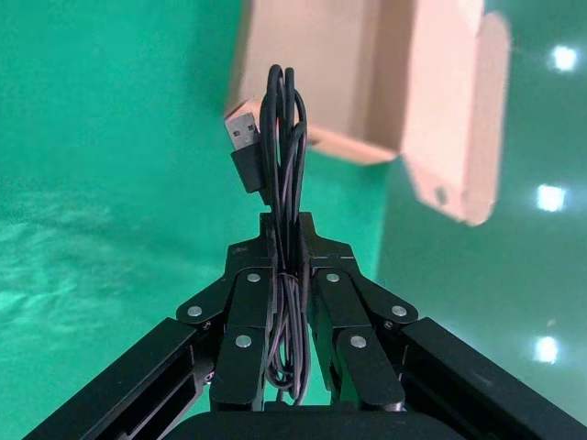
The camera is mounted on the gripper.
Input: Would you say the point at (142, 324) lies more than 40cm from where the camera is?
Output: no
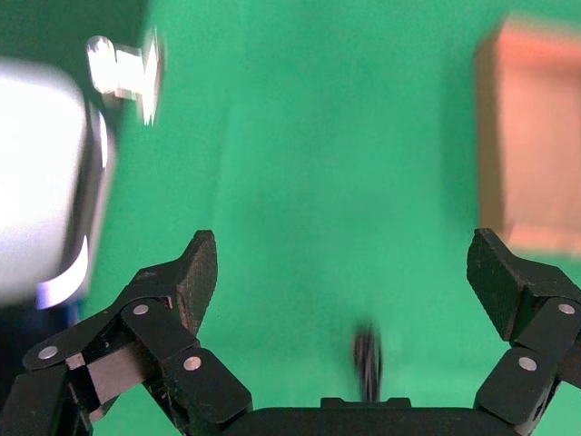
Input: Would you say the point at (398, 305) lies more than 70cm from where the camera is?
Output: no
